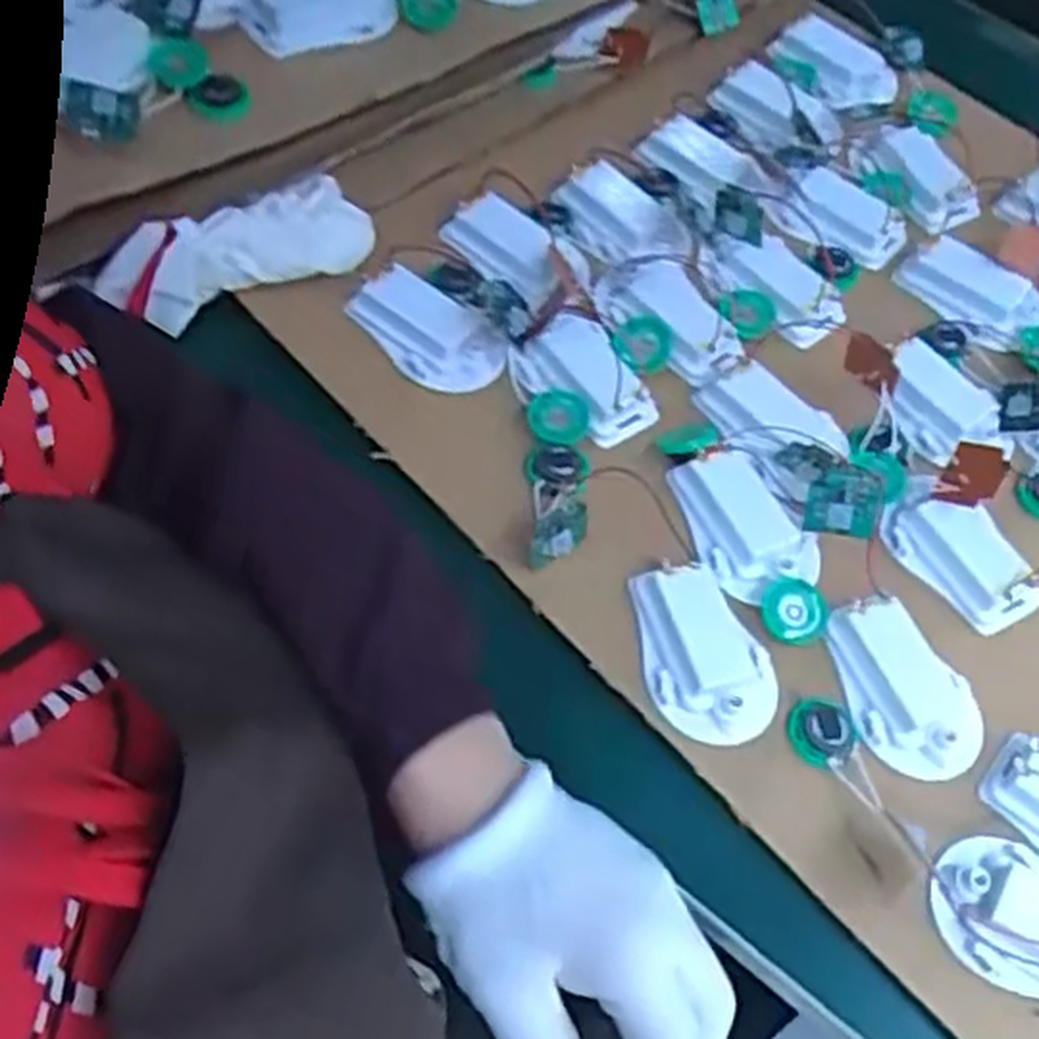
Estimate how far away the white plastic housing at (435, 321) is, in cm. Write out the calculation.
Opposite edges: (360, 286), (492, 382)
Real size ≈ 7.9 cm
Apparent size = √((492 - 360)² + (382 - 286)²) = 163 px
Focal length ≈ 1100 px
Depth = focal length × real size / apparent size = 1100 × 7.9 / 163 = 53.3 cm
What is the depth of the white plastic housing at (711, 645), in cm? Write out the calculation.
Opposite edges: (672, 567), (733, 747)
Real size ≈ 8.0 cm
Apparent size = √((733 - 672)² + (747 - 567)²) = 190 px
Depth = focal length × real size / apparent size = 1100 × 8.0 / 190 = 46.3 cm
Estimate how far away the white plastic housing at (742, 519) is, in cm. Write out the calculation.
Opposite edges: (694, 458), (756, 606)
Real size ≈ 7.3 cm
Apparent size = √((756 - 694)² + (606 - 458)²) = 160 px
Depth = focal length × real size / apparent size = 1100 × 7.3 / 160 = 50.2 cm
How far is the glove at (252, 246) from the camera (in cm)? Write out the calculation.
Opposite edges: (102, 299), (357, 205)
Real size ≈ 13.1 cm
Apparent size = √((357 - 102)² + (299 - 205)²) = 272 px
Depth = focal length × real size / apparent size = 1100 × 13.1 / 272 = 53.0 cm
